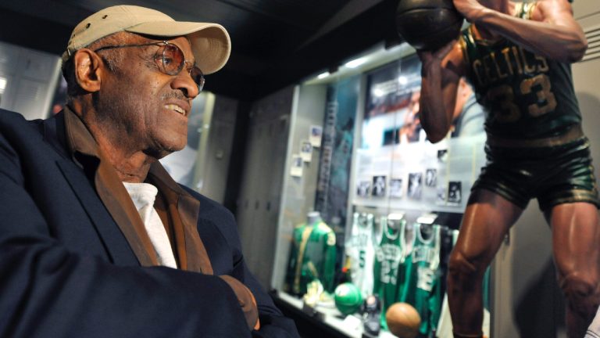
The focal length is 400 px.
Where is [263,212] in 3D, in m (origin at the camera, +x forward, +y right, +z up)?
(5.11, -0.46, -0.55)

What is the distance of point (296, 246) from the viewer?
14.7ft

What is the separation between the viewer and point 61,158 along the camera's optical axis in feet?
2.64

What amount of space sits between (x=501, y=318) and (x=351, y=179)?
2259 millimetres

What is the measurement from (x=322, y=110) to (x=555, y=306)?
3.15 metres

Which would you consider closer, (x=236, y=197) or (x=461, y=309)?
(x=461, y=309)

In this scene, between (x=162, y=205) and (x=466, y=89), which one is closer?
(x=162, y=205)

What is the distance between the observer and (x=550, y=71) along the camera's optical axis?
1712mm

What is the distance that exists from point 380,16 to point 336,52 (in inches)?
29.9

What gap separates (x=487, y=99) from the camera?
1.87 meters

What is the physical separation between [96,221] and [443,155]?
112 inches

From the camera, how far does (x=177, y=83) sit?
1.04m

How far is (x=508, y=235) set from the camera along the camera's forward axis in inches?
92.1

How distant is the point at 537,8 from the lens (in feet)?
5.60

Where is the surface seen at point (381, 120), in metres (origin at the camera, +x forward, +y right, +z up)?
(4.16, 0.84, 0.50)

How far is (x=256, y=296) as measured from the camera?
1.06 meters

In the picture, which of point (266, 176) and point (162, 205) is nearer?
point (162, 205)

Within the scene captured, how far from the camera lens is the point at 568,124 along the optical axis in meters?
1.71

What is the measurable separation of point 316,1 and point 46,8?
295 cm

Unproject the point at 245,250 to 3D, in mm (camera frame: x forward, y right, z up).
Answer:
(5367, -722, -1086)

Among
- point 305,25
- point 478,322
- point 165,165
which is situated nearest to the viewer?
point 478,322

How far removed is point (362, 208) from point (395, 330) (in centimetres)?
154

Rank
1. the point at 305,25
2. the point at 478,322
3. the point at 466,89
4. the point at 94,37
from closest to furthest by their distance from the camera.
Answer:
the point at 94,37, the point at 478,322, the point at 466,89, the point at 305,25
